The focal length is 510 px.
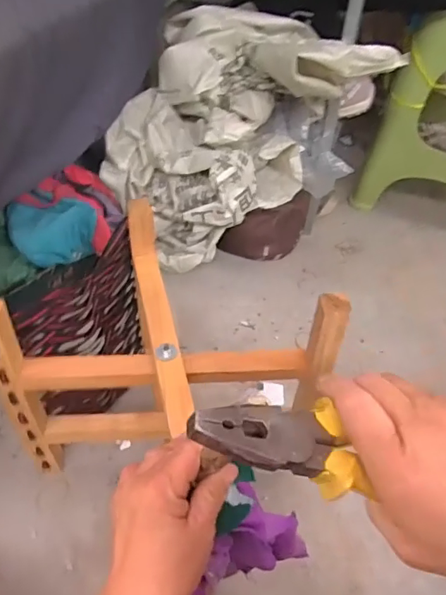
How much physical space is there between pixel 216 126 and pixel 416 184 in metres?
0.535

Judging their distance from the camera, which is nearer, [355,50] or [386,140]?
[355,50]

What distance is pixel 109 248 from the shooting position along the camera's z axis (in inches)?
24.74

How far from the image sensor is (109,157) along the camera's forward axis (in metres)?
0.889

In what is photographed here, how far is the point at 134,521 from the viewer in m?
0.321

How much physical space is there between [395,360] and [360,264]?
226 millimetres

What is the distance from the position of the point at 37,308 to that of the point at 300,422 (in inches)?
16.11

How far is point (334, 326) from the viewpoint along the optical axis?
52.9 centimetres

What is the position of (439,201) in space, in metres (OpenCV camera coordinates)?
(0.489, -0.217, 1.148)

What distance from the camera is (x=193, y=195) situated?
34.79 inches

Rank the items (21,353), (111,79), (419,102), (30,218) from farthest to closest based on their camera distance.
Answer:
(419,102), (30,218), (111,79), (21,353)

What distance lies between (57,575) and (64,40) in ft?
2.196

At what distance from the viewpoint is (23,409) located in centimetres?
60.3

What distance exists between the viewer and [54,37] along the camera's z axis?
0.603 metres

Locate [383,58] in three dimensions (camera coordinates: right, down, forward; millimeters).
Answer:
(254, -378, 806)

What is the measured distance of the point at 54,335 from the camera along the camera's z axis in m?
0.608

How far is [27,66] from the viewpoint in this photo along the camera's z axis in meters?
0.569

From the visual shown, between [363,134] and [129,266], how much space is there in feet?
3.205

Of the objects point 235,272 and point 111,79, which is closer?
point 111,79

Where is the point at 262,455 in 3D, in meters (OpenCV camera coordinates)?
(0.018, 0.073, 0.233)

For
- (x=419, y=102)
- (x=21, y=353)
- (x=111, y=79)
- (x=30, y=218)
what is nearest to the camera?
(x=21, y=353)

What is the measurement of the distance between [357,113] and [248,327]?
0.556 m

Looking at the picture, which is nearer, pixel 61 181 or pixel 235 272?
pixel 61 181
